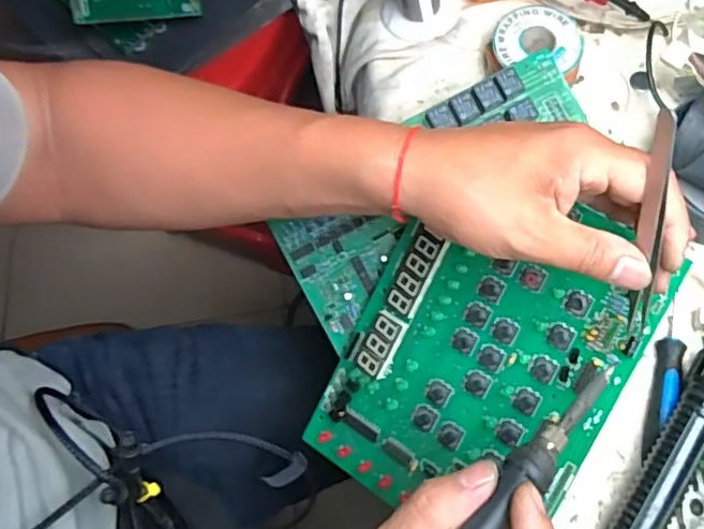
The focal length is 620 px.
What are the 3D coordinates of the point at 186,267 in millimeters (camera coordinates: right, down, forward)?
(-298, 1, 1240)

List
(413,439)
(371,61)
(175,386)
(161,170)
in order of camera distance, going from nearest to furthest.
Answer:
(161,170), (413,439), (371,61), (175,386)

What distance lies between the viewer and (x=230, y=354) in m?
0.571

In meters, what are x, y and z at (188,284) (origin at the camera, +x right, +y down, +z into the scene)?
(-0.294, 0.033, 1.236)

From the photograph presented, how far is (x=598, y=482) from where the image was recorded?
37.4 cm

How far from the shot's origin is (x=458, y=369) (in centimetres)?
37.8

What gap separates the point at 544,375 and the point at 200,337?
0.342 m

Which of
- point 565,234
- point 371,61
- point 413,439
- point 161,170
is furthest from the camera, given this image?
point 371,61

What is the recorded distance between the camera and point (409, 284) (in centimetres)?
38.5

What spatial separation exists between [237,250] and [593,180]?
3.262 ft

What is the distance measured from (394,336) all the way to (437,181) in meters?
0.138

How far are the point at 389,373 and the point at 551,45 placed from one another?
0.874 ft

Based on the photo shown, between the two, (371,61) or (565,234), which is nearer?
(565,234)

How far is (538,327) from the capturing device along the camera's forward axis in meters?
0.353

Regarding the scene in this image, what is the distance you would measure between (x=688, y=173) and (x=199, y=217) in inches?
11.91

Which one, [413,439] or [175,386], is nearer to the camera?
[413,439]

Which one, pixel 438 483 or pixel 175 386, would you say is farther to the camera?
pixel 175 386

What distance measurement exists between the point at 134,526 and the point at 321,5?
15.69 inches

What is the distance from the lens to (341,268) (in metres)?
0.423

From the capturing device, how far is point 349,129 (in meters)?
0.311

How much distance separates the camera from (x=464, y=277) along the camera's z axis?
0.375 meters

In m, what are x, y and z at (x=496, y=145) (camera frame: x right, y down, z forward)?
(0.067, -0.055, 0.276)

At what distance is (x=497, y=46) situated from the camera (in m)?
0.442
